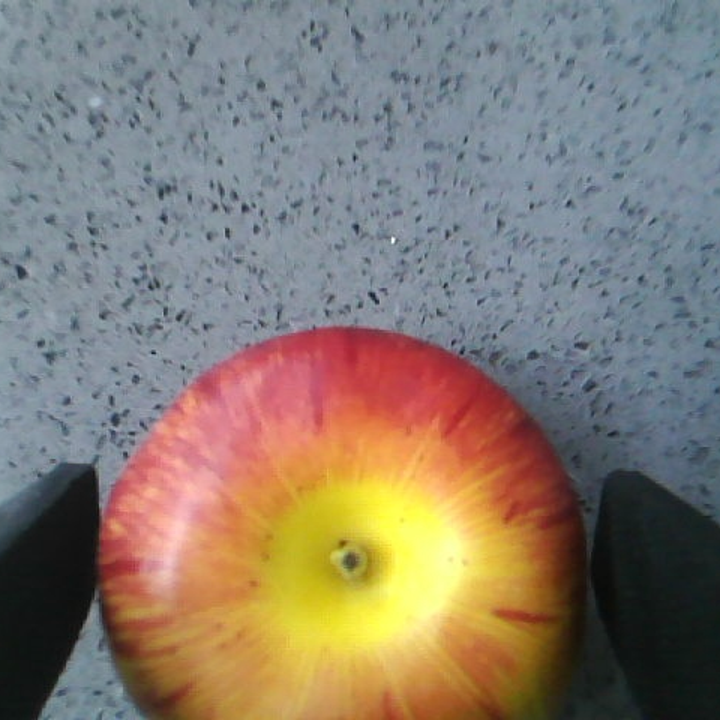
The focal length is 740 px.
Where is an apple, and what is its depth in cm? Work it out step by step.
Location: (344, 512)
Opposite edges: (102, 523), (581, 523)
Apparent size = 581 − 102 = 479 px
Actual size ≈ 6.5 cm
Depth = focal length × actual size ÷ apparent size = 740 × 6.5 ÷ 479 = 10.0 cm
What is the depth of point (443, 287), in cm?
16.6
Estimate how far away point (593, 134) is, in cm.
17.5
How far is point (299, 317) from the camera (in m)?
0.164
